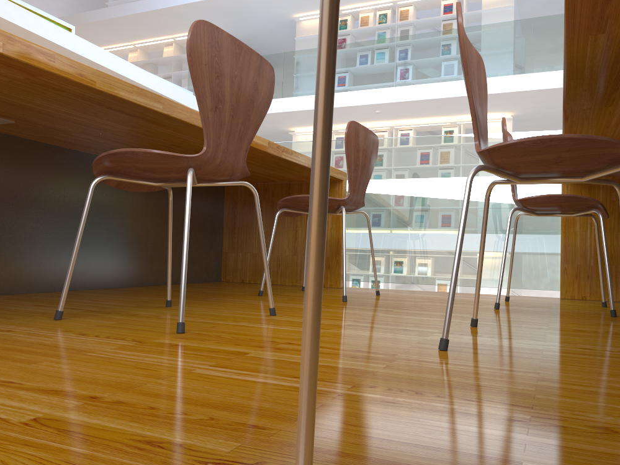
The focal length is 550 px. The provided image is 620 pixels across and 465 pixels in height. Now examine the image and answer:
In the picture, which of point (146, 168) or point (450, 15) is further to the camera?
point (450, 15)

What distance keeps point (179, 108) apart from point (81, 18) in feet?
33.6

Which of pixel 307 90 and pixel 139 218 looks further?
pixel 307 90

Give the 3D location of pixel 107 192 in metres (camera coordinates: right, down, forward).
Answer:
(-0.86, -0.17, 2.34)

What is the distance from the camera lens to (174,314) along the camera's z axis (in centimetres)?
149

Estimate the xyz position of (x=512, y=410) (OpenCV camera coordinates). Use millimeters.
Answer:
(236, 208, 641)

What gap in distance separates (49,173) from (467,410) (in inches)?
74.5

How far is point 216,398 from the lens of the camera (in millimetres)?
658

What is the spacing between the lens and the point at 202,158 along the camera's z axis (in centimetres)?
129

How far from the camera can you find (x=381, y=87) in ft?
26.1

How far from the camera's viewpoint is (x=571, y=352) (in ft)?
3.49

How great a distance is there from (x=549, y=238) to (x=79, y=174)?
212 centimetres

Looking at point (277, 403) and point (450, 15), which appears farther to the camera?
point (450, 15)

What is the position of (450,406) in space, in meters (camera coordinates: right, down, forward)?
(0.17, 0.21, 0.65)

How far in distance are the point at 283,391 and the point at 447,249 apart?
7.24ft

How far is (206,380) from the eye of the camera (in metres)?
0.74

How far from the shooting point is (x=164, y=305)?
67.4 inches

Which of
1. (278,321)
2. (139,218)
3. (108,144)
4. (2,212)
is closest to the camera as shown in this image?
(278,321)

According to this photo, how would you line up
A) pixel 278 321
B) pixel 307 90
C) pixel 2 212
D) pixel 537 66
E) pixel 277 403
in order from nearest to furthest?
pixel 277 403 → pixel 278 321 → pixel 2 212 → pixel 537 66 → pixel 307 90

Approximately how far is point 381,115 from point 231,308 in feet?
23.7

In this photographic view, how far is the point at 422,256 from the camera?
2.82m

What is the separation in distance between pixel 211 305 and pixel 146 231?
3.05ft

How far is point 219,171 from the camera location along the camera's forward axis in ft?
4.53
